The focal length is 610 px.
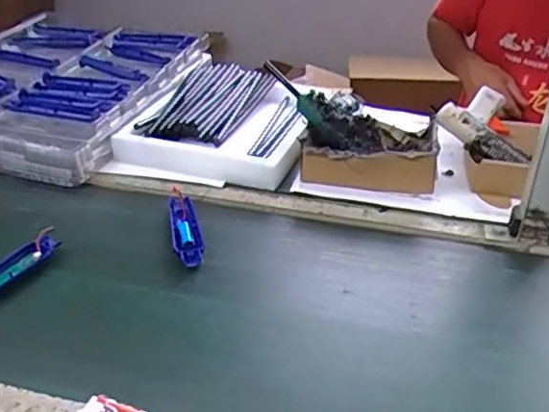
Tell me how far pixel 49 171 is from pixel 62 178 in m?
0.023

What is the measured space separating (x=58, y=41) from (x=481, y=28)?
90.9cm

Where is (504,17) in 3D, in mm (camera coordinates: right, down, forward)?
(472, -387, 1277)

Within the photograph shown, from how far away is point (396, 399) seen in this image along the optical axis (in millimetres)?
631

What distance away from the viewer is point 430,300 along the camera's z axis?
74.9cm

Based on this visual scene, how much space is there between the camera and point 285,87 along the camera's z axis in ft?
3.830

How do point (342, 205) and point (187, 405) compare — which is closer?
point (187, 405)

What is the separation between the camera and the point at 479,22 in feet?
4.203

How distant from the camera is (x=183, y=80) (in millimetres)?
1201

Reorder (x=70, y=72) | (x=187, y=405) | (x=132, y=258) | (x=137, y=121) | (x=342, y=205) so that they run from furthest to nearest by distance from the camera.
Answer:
(x=70, y=72)
(x=137, y=121)
(x=342, y=205)
(x=132, y=258)
(x=187, y=405)

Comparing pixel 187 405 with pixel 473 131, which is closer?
pixel 187 405

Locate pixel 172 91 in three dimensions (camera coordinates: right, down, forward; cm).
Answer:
(-19.2, -21.4, 114.9)

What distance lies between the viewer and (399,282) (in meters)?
0.775

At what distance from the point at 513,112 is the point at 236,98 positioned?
0.543 metres

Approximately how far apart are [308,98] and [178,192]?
10.33 inches

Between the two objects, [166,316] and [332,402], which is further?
[166,316]

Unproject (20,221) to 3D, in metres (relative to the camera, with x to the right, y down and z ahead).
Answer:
(-0.374, 0.023, 0.893)

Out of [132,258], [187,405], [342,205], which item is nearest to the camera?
[187,405]

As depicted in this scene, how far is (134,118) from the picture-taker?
1.041 meters

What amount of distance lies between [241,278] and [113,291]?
6.45 inches

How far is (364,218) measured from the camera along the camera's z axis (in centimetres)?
89.9

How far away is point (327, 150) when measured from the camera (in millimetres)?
914

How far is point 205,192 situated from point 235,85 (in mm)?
353
